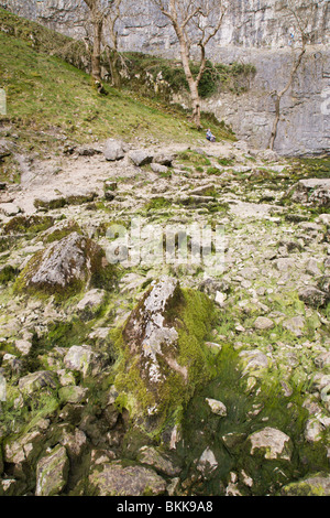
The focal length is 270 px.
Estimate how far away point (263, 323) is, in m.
2.91
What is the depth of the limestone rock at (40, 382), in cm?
238.7
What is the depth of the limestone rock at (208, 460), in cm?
183.9
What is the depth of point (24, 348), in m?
2.78
